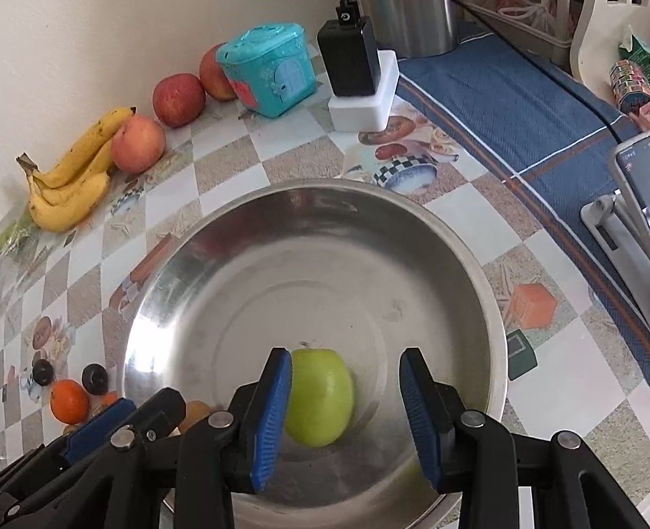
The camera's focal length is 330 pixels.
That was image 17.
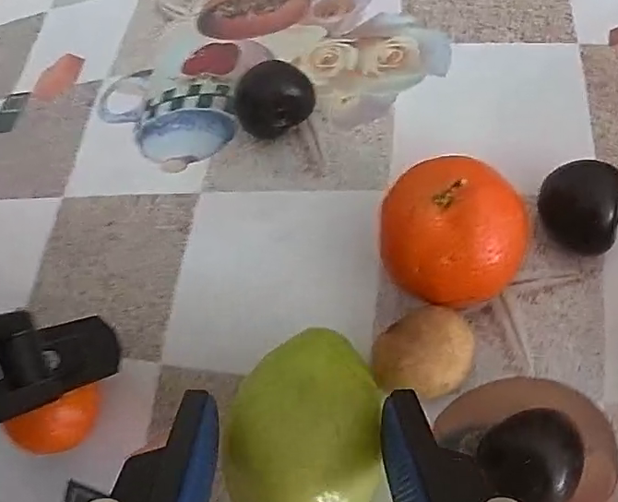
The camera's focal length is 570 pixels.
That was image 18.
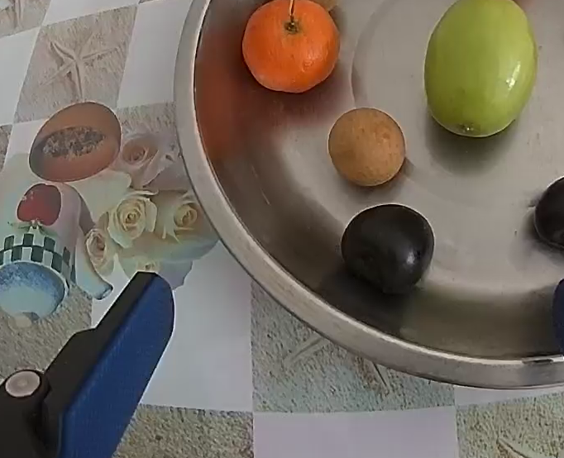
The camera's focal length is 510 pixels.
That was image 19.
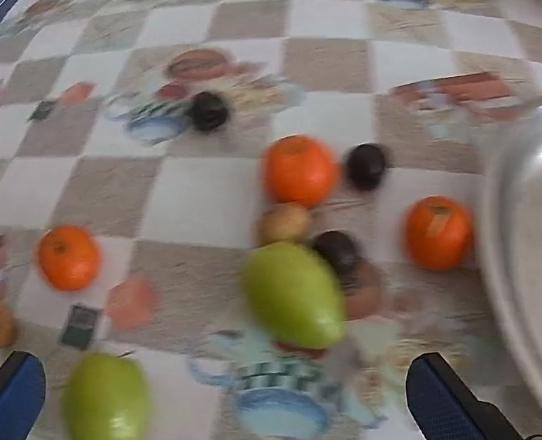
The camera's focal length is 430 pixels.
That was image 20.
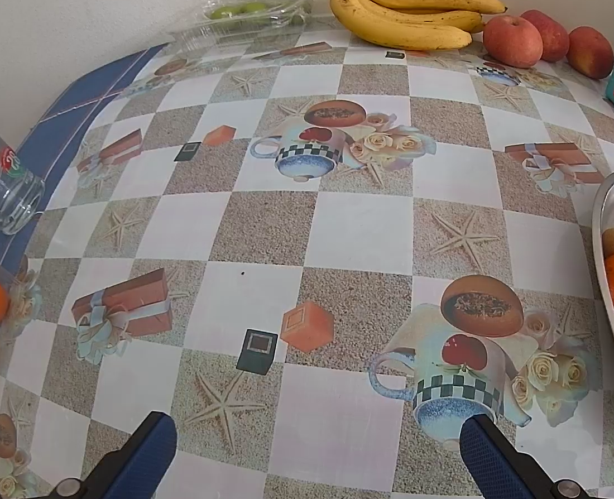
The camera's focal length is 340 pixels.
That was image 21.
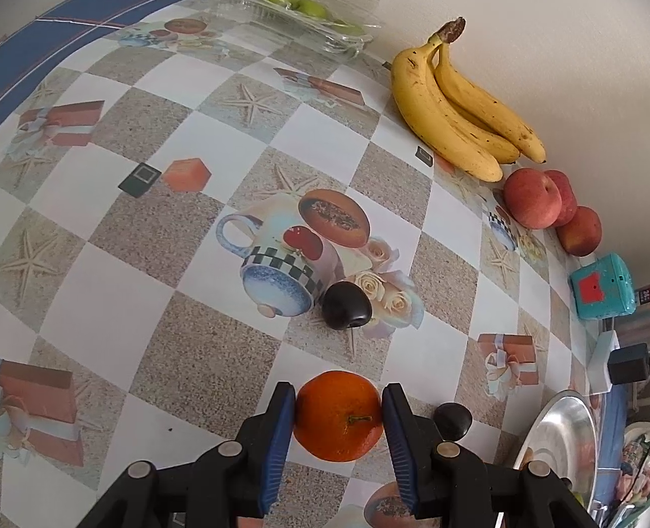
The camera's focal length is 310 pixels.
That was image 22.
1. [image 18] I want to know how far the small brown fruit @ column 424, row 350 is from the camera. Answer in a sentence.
The camera is 132 mm from the small brown fruit @ column 424, row 350.
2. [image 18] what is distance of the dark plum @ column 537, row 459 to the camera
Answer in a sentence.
I'd say 115 mm.
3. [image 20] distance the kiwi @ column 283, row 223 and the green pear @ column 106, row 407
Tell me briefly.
Just about 116 mm.
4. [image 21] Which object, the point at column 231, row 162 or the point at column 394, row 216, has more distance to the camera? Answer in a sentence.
The point at column 231, row 162 is further.
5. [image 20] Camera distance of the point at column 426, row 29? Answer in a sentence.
I'd estimate 310 mm.
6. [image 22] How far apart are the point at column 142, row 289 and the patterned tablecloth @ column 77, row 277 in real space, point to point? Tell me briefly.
About 43 mm apart.
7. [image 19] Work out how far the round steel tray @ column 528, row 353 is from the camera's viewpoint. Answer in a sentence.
It's roughly 123 mm from the lens.
